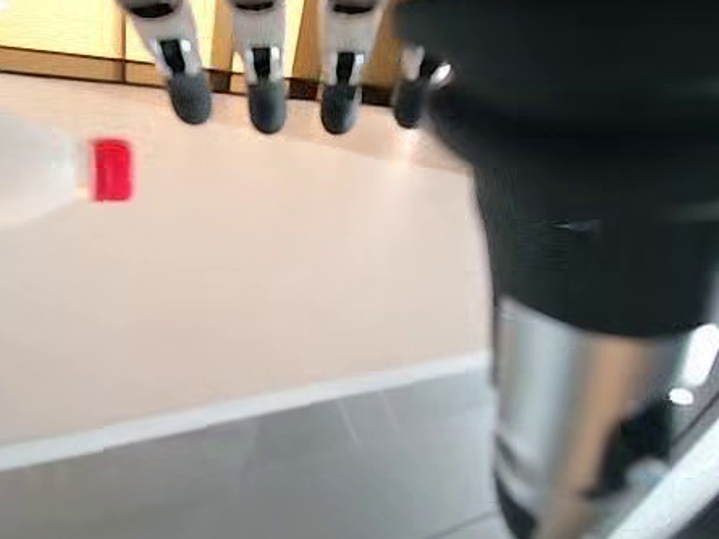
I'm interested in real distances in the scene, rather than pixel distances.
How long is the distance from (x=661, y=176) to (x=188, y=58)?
161 mm

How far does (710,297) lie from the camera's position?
0.066 metres

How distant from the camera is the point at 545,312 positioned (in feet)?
0.243

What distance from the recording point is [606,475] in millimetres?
82

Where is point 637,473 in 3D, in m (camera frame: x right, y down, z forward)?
(0.043, 0.032, 0.083)

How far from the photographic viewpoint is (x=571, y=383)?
0.251 ft

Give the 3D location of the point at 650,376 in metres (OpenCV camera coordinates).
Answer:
(0.040, 0.015, 0.074)

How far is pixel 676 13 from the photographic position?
0.161 feet

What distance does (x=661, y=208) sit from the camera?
60mm

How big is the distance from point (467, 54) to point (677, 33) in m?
0.021

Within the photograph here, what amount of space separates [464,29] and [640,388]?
5.4 cm

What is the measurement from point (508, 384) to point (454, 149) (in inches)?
1.58

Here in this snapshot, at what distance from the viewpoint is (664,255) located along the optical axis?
0.207 feet

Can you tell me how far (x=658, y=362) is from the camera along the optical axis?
0.072 meters

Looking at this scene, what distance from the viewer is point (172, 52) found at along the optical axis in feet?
0.549

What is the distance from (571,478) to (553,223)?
44 mm

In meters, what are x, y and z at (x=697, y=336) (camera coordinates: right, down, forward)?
(0.044, 0.009, 0.070)
